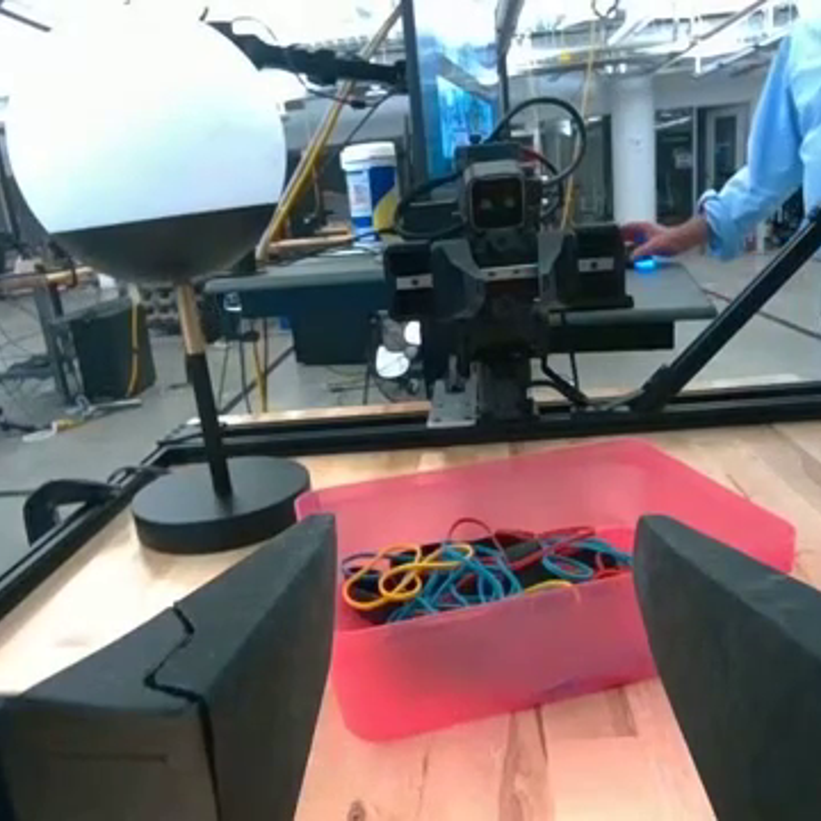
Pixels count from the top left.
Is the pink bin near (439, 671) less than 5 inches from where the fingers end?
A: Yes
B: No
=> B
